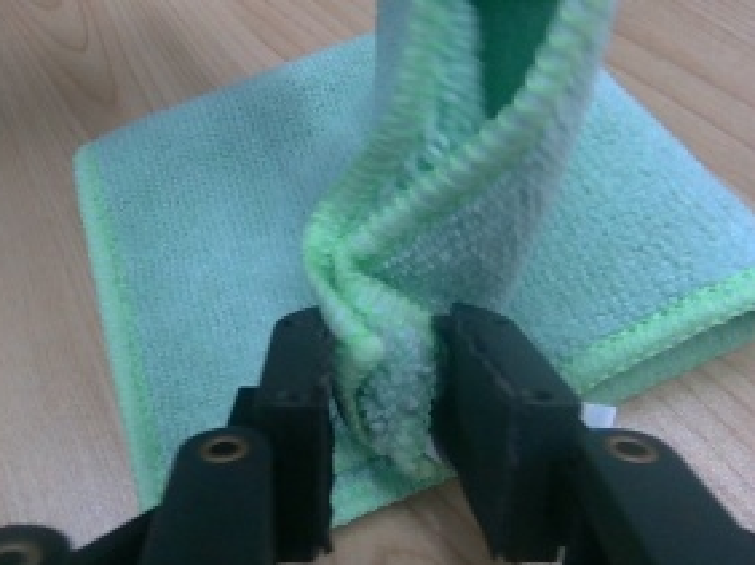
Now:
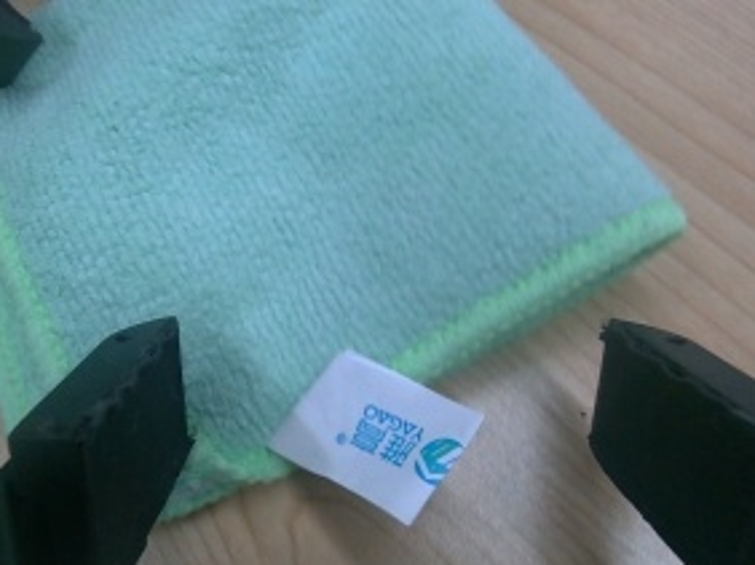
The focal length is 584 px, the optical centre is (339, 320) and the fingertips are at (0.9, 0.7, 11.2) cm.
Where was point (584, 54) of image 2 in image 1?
[700, 106]
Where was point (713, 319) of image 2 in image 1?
out of view
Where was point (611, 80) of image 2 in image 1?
[731, 133]
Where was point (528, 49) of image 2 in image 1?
[650, 117]
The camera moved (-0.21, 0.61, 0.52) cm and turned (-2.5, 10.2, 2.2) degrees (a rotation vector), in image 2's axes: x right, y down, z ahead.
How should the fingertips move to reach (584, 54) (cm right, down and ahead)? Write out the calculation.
Same point in image 1: (700, 106)
Lens distortion: small
Corrected for the turn = (700, 106) rotated by (2.5, -10.2, -2.2) degrees = (566, 85)
Parallax in y = 85 − 54 = 31 px
Pixels from centre = 85 − 320 = -235 px
Depth = (focal length × move down − pixels from centre × move ahead) ÷ parallax = (584 × 0.61 − (-235) × 0.52) ÷ 31 = (356.24 − (-122.2)) ÷ 31 = 478.44 ÷ 31 = 15.4 cm
Right of the camera = (x − centre x) × depth ÷ focal length = (584 − 339) × 15.4 ÷ 584 = 6.5 cm
Down from the camera = (y − centre y) × depth ÷ focal length = (54 − 320) × 15.4 ÷ 584 = -7.0 cm
Offset = (right, down, depth) − fingertips = (6.5, -7.0, 15.4) − (0.9, 0.7, 11.2) = (5.6, -7.7, 4.2) cm
Would closing now pinch that exact spot? no
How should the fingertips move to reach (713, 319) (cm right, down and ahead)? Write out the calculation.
Same point in image 1: out of view, so can't triangulate
Depth by eye ≈ 11.7 cm
Right of the camera = (x − centre x) × depth ÷ focal length = (713 − 339) × 11.7 ÷ 584 = 7.5 cm
Down from the camera = (y − centre y) × depth ÷ focal length = (319 − 320) × 11.7 ÷ 584 = 0.0 cm
Offset = (right, down, depth) − fingertips = (7.5, 0.0, 11.7) − (0.9, 0.7, 11.2) = (6.6, -0.7, 0.5) cm
Would closing now pinch that exact spot? no
